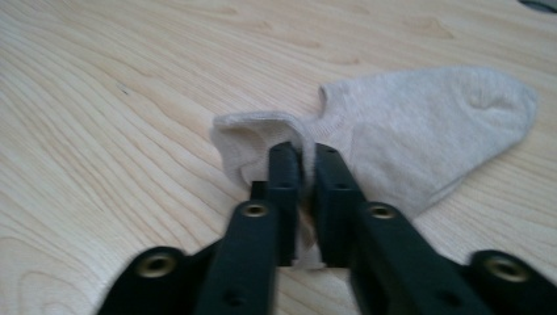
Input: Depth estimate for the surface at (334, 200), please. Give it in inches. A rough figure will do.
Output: 3
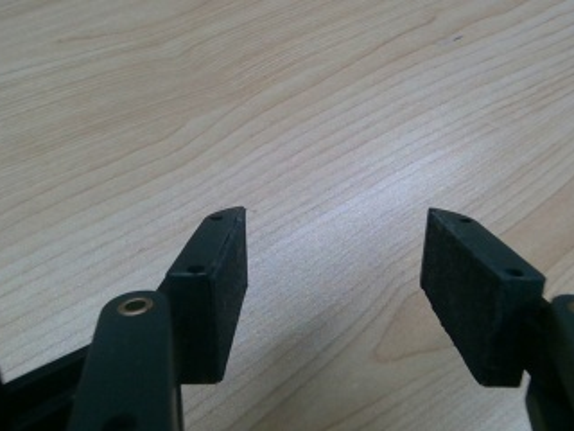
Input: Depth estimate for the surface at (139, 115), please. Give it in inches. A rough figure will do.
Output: 7
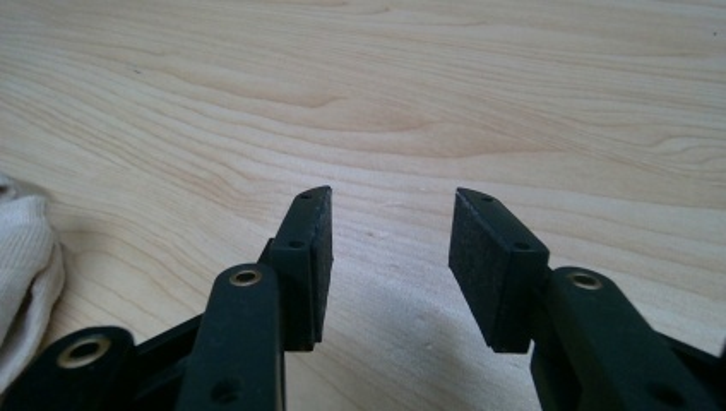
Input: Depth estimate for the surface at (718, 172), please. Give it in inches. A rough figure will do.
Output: 6
